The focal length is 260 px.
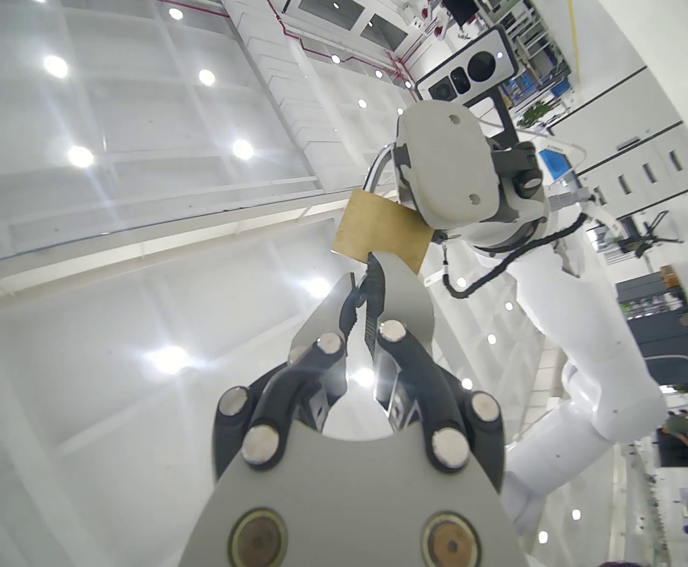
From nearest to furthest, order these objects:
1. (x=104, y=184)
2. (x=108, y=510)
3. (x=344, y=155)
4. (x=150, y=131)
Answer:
(x=108, y=510) < (x=104, y=184) < (x=150, y=131) < (x=344, y=155)

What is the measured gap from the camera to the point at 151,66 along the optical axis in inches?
139.65

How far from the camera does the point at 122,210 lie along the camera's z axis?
115.18 inches

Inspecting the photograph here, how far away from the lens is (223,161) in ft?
12.32

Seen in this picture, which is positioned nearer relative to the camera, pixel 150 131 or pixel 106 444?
pixel 106 444

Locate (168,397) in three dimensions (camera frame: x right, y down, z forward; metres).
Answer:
(-1.721, 1.233, 2.398)

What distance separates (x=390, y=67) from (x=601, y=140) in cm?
693.8

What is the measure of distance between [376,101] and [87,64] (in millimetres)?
5426

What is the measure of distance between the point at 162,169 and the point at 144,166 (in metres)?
0.20

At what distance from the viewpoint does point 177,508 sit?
7.028 feet

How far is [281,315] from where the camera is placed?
3325 mm

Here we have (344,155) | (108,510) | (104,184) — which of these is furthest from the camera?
(344,155)

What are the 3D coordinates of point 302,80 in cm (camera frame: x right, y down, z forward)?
(-81.1, -369.5, 484.1)

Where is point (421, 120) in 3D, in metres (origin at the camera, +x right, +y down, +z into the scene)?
(0.059, -0.117, 0.196)

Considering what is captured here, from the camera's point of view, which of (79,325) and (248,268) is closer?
(79,325)

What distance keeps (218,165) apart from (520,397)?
22.749 feet

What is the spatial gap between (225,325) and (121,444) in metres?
1.42

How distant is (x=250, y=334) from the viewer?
3.06 m

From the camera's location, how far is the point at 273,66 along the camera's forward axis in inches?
179.94

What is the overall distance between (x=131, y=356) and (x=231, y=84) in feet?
14.66

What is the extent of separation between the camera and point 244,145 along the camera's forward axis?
4.02 m

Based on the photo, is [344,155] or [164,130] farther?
[344,155]

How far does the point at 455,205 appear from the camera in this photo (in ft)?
0.57
